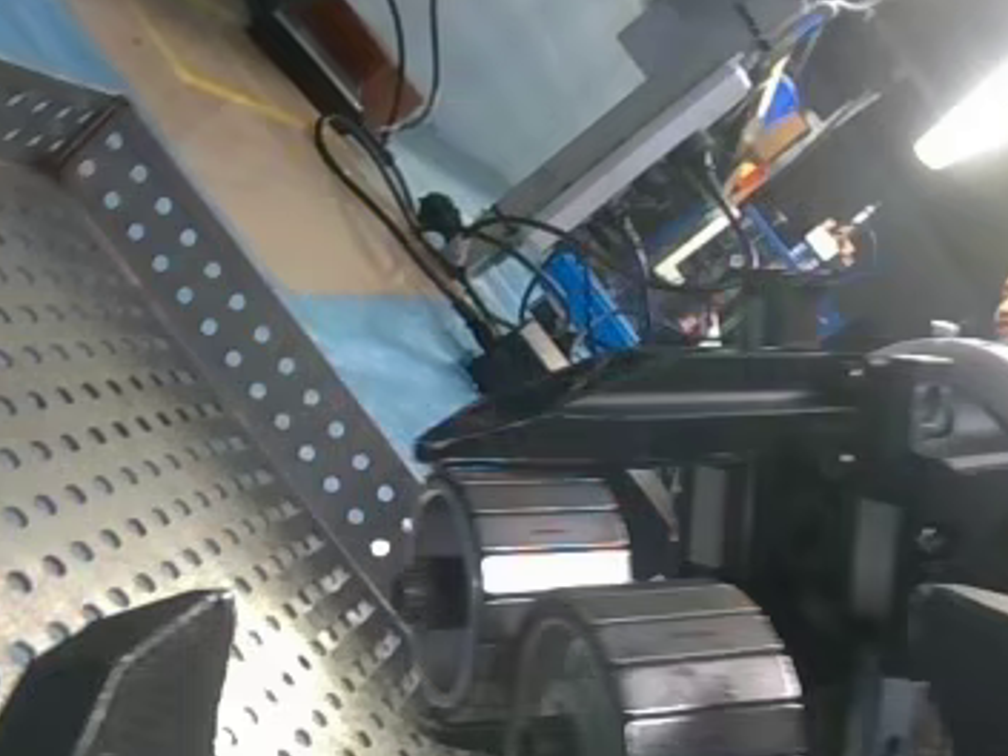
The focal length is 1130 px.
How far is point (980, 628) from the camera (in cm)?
9.7
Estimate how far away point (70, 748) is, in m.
0.072
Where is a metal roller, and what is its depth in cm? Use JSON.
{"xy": [657, 731], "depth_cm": 11.6}
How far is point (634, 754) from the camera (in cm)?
11.4
